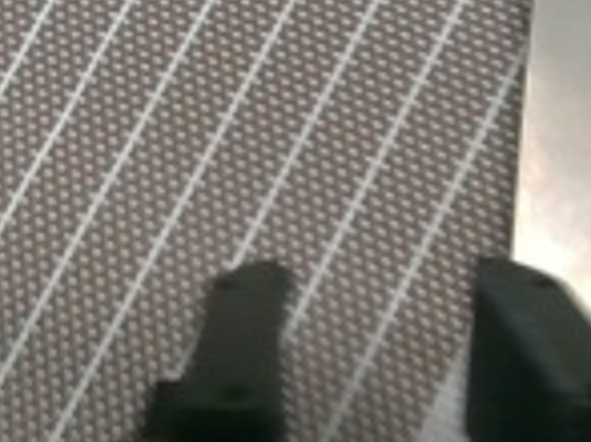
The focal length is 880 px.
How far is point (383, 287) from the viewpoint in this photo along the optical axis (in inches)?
5.46

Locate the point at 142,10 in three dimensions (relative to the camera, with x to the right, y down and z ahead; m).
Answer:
(-0.026, -0.036, 0.154)

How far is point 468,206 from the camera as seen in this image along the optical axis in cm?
14.1

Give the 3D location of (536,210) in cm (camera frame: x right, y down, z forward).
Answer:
(3.8, -0.1, 13.7)

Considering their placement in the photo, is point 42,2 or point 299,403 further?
point 42,2

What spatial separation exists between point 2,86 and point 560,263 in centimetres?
9.8

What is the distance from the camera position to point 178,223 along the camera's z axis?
144 millimetres

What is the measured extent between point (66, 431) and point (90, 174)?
43 mm

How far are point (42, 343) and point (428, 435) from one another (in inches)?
2.50

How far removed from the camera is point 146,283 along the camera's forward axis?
0.466 ft

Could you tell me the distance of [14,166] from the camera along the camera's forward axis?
0.149 meters

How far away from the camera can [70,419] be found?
0.137m

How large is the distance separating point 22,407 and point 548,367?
93mm

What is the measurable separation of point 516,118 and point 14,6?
0.089m

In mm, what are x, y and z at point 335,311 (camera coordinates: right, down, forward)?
(6, 14, 138)

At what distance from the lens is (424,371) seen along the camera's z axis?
0.135 meters

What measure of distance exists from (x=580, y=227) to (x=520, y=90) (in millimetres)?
25

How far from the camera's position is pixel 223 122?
14.8 centimetres

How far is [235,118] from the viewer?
0.484 ft
